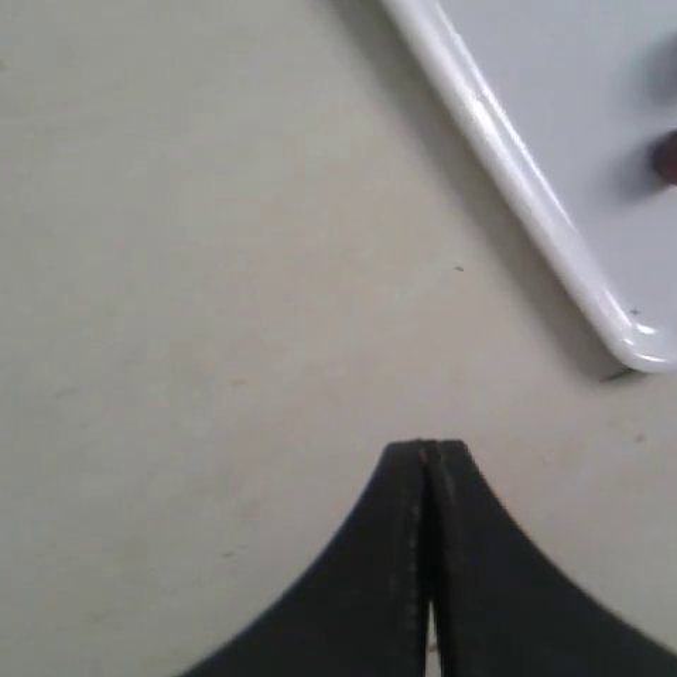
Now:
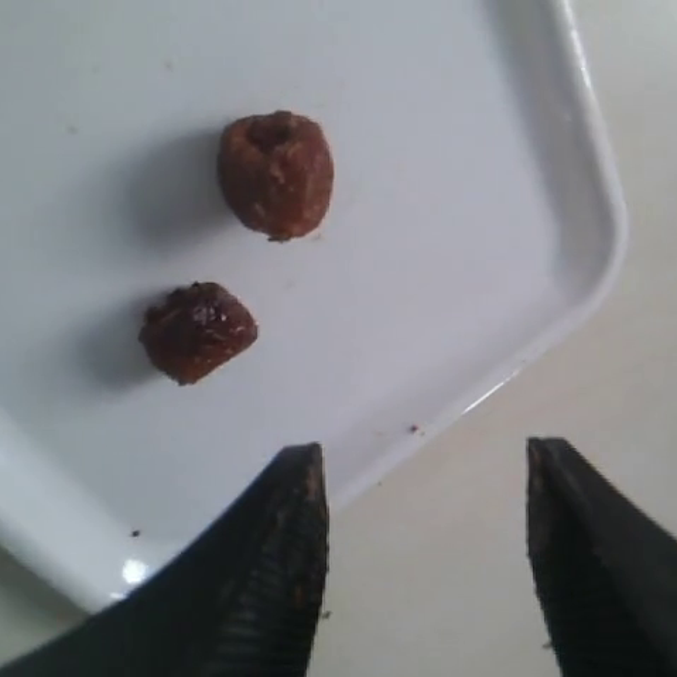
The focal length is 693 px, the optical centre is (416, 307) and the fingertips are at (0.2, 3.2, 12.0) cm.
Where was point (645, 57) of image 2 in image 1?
out of view
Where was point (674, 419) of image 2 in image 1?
out of view
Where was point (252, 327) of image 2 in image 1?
out of view
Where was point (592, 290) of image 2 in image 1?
out of view
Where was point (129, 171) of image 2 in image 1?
[648, 56]
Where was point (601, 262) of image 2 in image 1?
out of view
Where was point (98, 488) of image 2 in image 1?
[618, 273]
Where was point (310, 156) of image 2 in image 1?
out of view
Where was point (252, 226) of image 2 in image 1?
out of view
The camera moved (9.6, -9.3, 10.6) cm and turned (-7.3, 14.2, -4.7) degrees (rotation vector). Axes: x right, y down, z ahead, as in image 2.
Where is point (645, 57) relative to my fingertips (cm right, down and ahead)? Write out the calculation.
Same point in image 1: out of view, so can't triangulate
Depth by eye ~ 21.7 cm
Right of the camera = (x - centre x) * depth / focal length = (645 - 416) * 21.7 / 693 = 7.2 cm
Down from the camera = (y - centre y) * depth / focal length = (57 - 307) * 21.7 / 693 = -7.8 cm
From the fingertips = (right, down, depth) - fingertips = (7.2, -7.8, 21.7) - (0.2, 3.2, 12.0) = (7.0, -11.0, 9.7) cm
Would the fingertips close on that exact spot? no
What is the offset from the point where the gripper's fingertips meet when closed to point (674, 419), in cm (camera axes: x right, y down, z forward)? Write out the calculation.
Same point in image 1: out of view, so can't triangulate
Depth by eye ~ 29.1 cm
Right of the camera = (x - centre x) * depth / focal length = (674 - 416) * 29.1 / 693 = 10.8 cm
Down from the camera = (y - centre y) * depth / focal length = (419 - 307) * 29.1 / 693 = 4.7 cm
From the fingertips = (right, down, depth) - fingertips = (10.8, 4.7, 29.1) - (0.2, 3.2, 12.0) = (10.6, 1.5, 17.1) cm
Would the fingertips close on that exact spot? no
